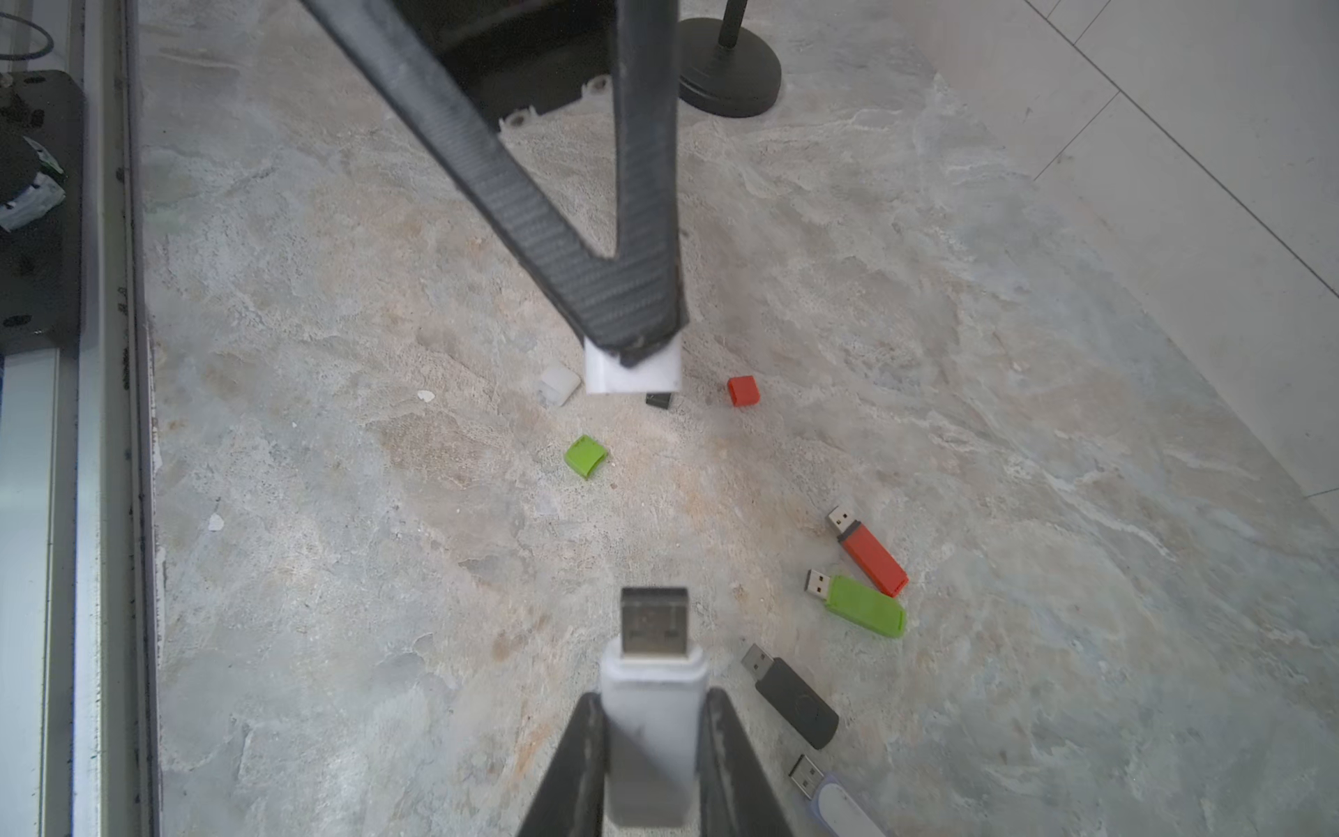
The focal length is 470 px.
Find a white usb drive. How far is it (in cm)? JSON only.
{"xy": [651, 695], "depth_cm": 8.3}
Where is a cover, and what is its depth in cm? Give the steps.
Location: (634, 373)
Edge pixels: (584, 366), (681, 364)
Size in the image = √((681 − 584)² + (366 − 364)²) = 97 px
True size ≈ 1.8 cm
Depth = focal length × true size ÷ size in the image = 470 × 1.8 ÷ 97 = 8.7 cm
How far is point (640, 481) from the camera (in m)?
0.273
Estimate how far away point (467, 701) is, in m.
0.216
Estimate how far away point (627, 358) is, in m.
0.088
